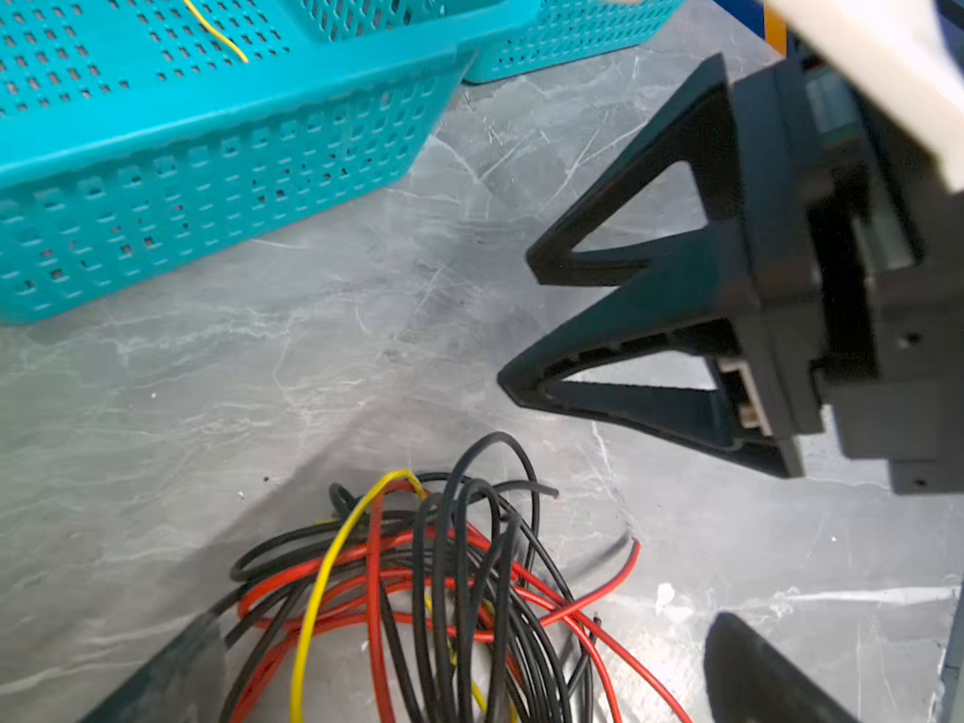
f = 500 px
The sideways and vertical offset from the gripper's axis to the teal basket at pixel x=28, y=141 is 3.9 inches left and 3.1 inches up.
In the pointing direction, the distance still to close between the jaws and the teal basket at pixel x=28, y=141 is 2.3 inches.
